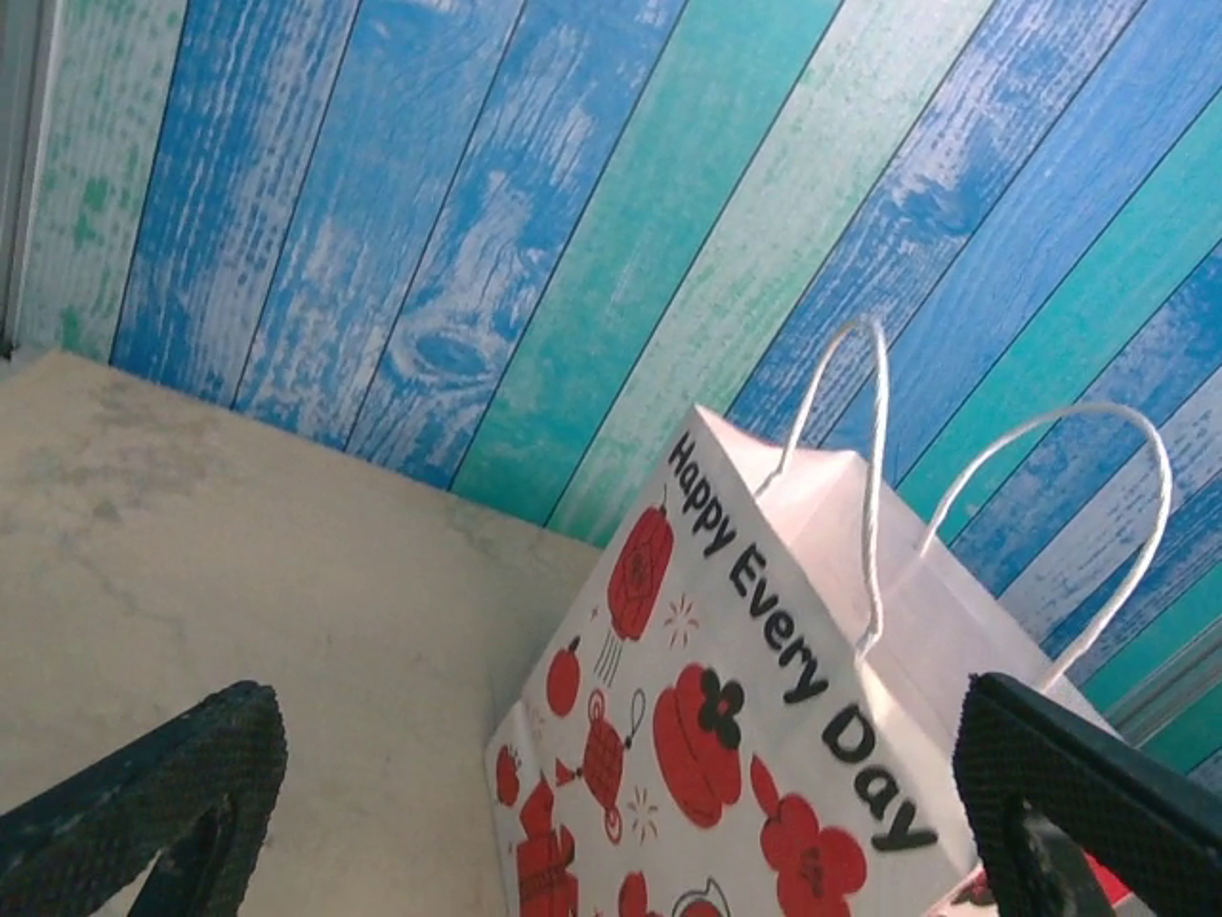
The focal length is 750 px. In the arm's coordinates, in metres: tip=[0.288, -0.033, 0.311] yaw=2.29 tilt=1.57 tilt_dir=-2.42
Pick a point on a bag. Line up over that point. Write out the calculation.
Bag: pixel (722, 744)
Going straight down, the gripper lands: below the picture
Gap right in the picture ≈ 0.098 m
Gap up in the picture ≈ 0.122 m
Picture right, in the arm's axes = (cos(yaw), sin(yaw)) = (cos(2.29), sin(2.29)) = (-0.659, 0.752)
Picture up, in the arm's axes = (-sin(yaw), cos(yaw)) = (-0.752, -0.659)
Move = gap right · picture right + gap up · picture up = 0.098 · (-0.659, 0.752) + 0.122 · (-0.752, -0.659) = (-0.156, -0.007) m
New position = tip + move = (0.288, -0.033) + (-0.156, -0.007) = (0.132, -0.040) m
Distance to move = √((-0.156)² + (-0.007)²) = 0.156 m
Lined up before the move (within 0.02 m)? 0.156 ≥ 0.02, so no
